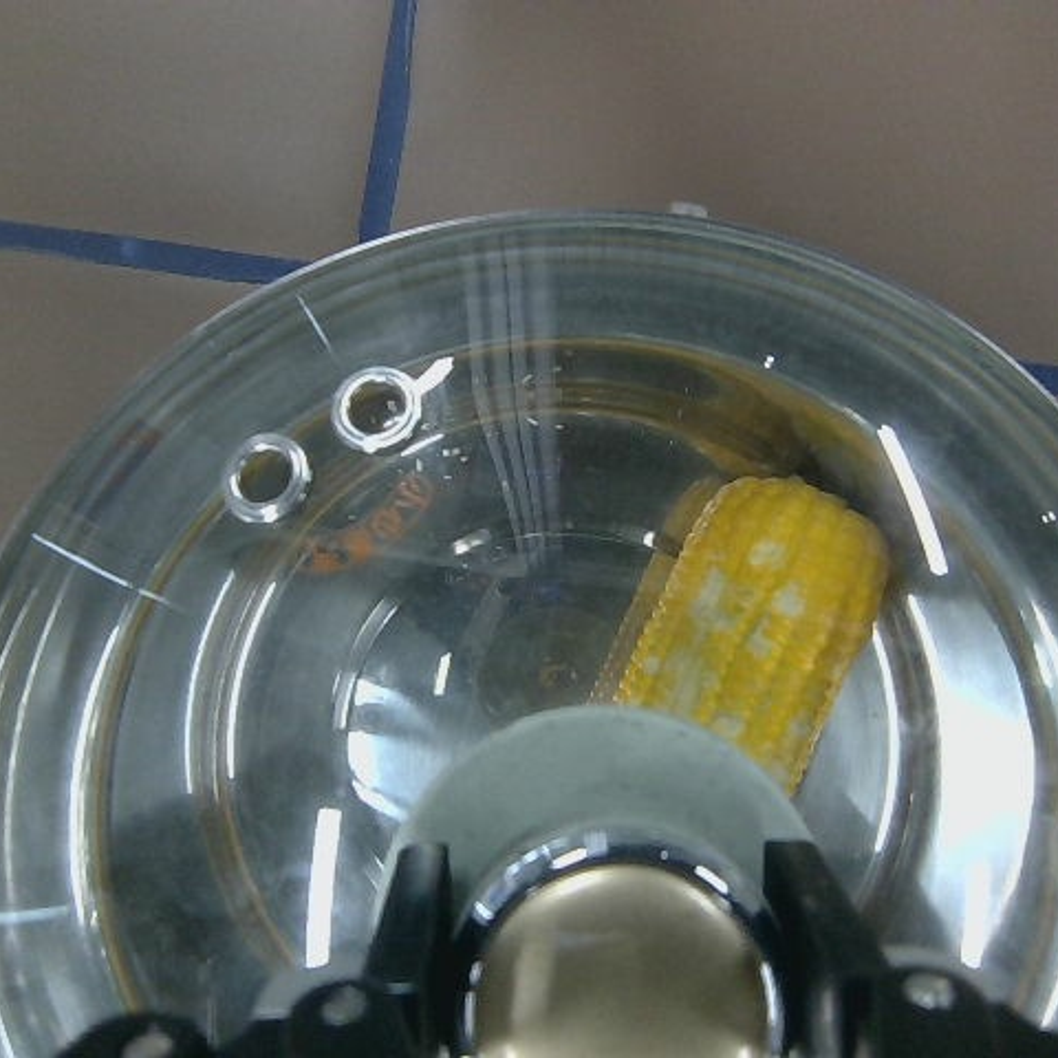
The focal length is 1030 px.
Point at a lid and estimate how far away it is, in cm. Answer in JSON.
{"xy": [351, 541], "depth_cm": 25.9}
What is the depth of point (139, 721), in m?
0.219
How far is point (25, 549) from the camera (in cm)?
19.2
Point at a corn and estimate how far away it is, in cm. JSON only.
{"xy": [761, 618], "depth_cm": 24.0}
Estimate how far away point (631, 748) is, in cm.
15.2
